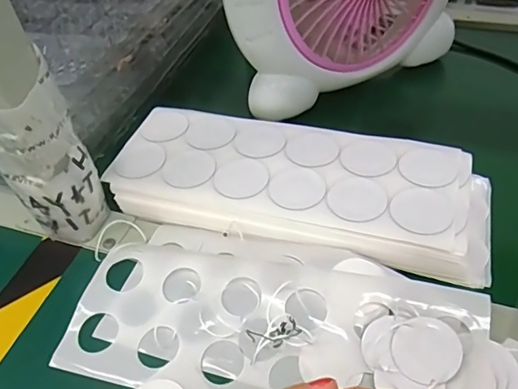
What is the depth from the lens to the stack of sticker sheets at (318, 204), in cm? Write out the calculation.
Edges: (123, 147), (490, 224)
True span across the view ≈ 30.4 cm
Apparent span = √((490 − 123)² + (224 − 147)²) = 375 px
Focal length ≈ 480 px
Depth = focal length × true span ÷ apparent span = 480 × 30.4 ÷ 375 = 38.9 cm
